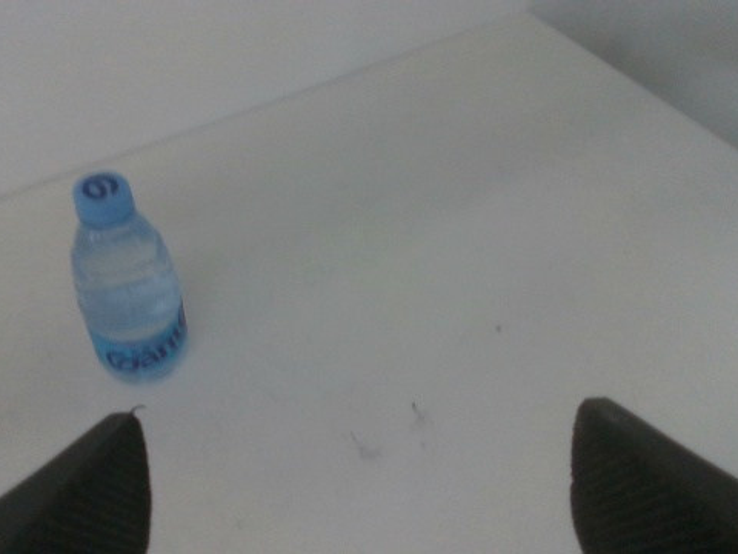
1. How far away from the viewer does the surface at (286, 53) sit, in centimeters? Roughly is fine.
It's 69 centimeters away.
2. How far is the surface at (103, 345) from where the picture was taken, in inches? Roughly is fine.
It's 18 inches away.
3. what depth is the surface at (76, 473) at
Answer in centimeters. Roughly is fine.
It's roughly 9 centimeters from the lens.
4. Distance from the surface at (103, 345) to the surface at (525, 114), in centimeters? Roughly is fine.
Looks like 49 centimeters.
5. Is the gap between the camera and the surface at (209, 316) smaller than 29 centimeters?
nope
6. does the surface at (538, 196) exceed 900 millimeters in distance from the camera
nope
